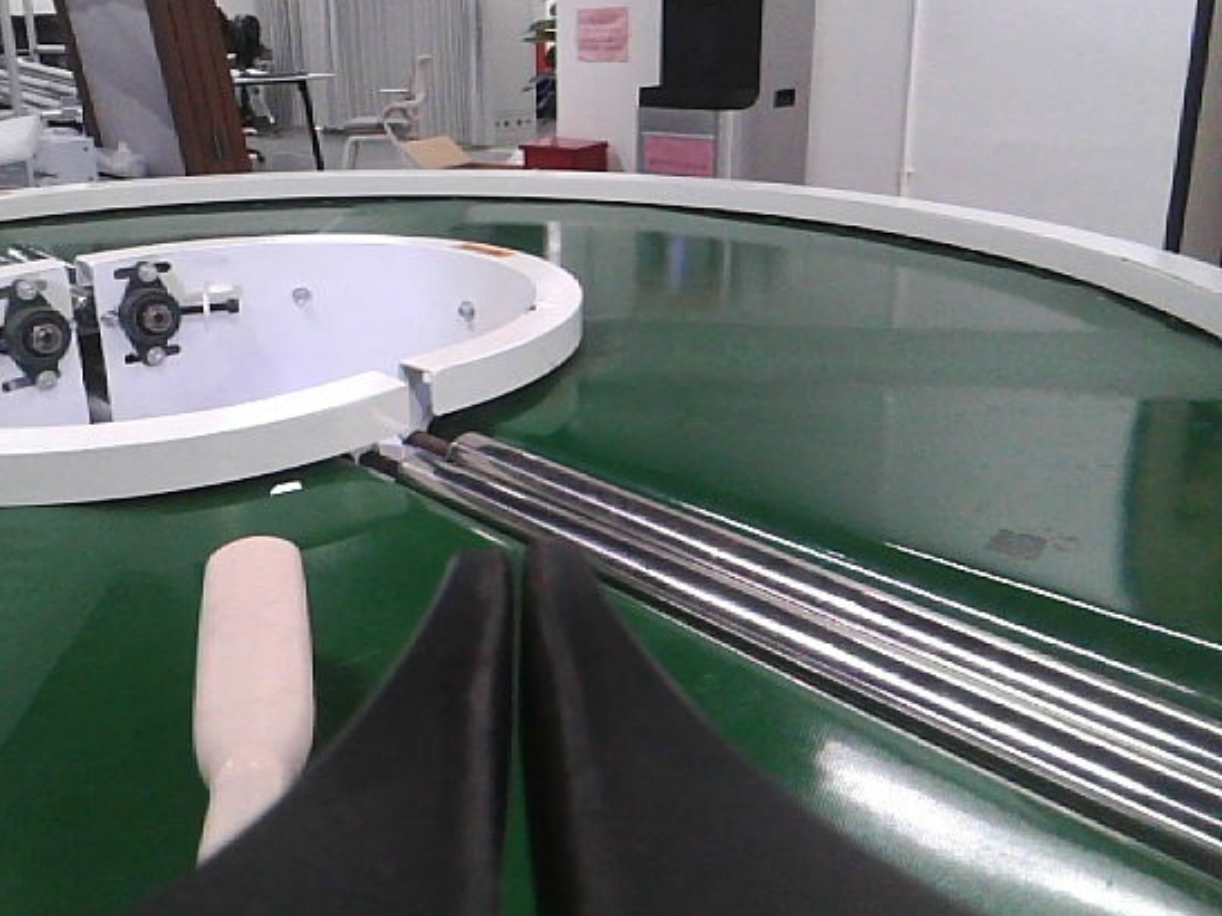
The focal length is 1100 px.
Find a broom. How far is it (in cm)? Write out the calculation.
Location: (258, 678)
Endpoints: (193, 700), (316, 700)
Span in pixels = 316 - 193 = 123 px
Physical span ≈ 3.8 cm
Depth = focal length · physical span / span in pixels = 1100 · 3.8 / 123 = 34.0 cm
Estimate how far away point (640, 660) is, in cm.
9.8
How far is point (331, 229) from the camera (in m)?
1.477
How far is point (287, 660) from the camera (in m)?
0.361
